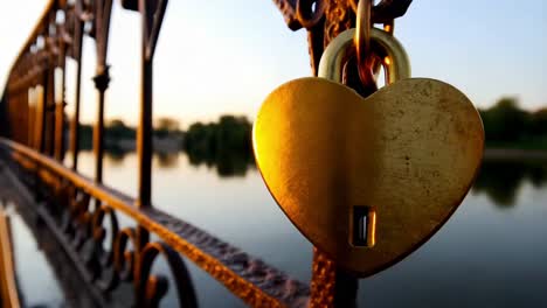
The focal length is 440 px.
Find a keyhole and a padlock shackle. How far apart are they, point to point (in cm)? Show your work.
Keyhole: at (364, 226), depth ≈ 10.6 cm
Padlock shackle: at (378, 44), depth ≈ 11.4 cm
Offset across the image ≈ 4.6 cm
Depth offset = 11.4 − 10.6 = 0.8 cm
Total distance = √(offset across the image² + depth offset²) = √(4.6² + 0.8²) = 4.7 cm
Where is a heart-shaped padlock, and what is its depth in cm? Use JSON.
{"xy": [367, 158], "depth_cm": 10.6}
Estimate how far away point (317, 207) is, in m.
0.109
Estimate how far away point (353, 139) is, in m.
0.107
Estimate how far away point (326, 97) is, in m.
0.109
